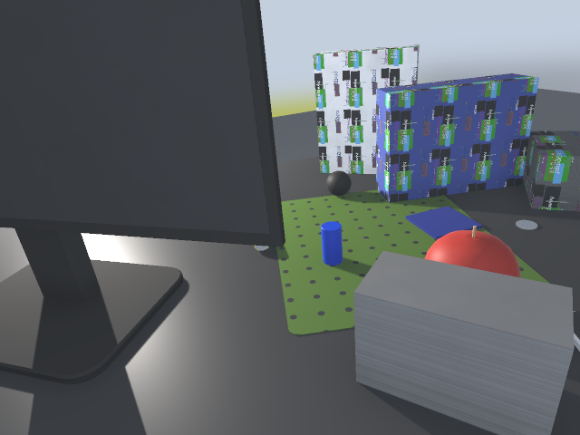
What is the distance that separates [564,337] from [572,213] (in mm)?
379

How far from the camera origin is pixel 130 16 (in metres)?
0.267

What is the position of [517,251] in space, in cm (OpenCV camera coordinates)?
(25.6, 3.8, 45.9)

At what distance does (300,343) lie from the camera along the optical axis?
0.359 meters

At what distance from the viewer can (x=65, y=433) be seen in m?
0.296

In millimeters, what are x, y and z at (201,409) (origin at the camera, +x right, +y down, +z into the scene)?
(-66, 144, 305)

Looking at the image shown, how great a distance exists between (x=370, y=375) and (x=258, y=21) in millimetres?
257

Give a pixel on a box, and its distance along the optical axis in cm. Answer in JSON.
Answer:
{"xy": [356, 101], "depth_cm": 67.9}

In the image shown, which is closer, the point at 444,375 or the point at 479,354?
the point at 479,354

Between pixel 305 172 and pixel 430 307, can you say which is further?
pixel 305 172

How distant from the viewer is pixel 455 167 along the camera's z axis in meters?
0.594

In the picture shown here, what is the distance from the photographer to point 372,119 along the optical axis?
683mm

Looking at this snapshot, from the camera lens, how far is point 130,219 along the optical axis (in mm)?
345

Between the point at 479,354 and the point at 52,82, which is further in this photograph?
the point at 52,82

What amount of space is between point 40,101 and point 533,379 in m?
0.393

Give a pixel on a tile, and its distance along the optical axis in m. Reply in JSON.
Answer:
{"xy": [442, 221], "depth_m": 0.530}

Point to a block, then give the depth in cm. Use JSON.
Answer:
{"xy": [465, 342], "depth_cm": 25.0}

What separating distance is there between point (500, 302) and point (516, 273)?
96mm

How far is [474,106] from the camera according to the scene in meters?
0.559

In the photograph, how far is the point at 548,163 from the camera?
51.9 centimetres
